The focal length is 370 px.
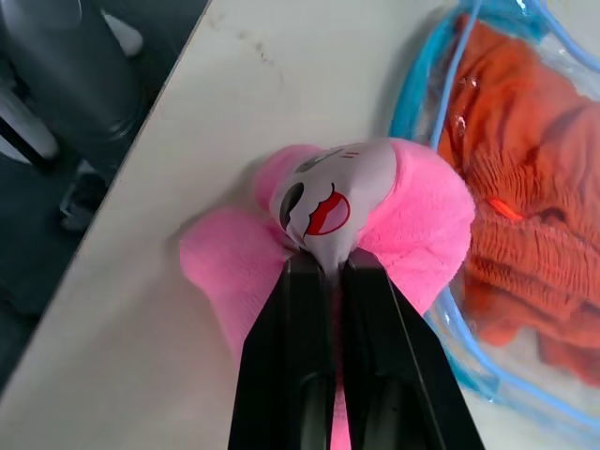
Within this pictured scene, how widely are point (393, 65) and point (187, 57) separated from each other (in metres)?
0.133

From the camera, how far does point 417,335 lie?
6.6cm

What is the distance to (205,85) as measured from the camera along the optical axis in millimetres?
193

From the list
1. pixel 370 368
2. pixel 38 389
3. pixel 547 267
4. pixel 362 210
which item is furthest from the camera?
pixel 547 267

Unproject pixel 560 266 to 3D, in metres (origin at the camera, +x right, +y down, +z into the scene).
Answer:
(0.135, 0.021, 0.187)

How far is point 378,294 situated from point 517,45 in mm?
237

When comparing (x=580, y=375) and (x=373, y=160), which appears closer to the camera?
(x=373, y=160)

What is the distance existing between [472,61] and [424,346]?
0.690ft

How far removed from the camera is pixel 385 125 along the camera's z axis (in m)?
0.224

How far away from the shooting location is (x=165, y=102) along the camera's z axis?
182mm

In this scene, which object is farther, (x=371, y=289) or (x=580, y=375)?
(x=580, y=375)

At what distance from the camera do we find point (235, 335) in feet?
0.380

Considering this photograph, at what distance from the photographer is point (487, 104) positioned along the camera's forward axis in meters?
0.208

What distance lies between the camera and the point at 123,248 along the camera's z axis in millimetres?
153

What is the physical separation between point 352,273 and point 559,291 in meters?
0.166

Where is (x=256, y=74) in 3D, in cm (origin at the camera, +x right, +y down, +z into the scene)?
(-2.2, -8.4, 20.6)

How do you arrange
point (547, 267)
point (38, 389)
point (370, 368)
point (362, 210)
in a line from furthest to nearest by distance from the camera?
point (547, 267) → point (38, 389) → point (362, 210) → point (370, 368)

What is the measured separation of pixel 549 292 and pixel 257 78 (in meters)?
0.191

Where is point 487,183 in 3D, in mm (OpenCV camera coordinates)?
(100, -22, 192)

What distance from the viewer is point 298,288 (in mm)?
72

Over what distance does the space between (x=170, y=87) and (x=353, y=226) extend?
144mm

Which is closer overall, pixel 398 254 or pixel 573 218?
pixel 398 254

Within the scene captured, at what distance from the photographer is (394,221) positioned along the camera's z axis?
3.94 inches
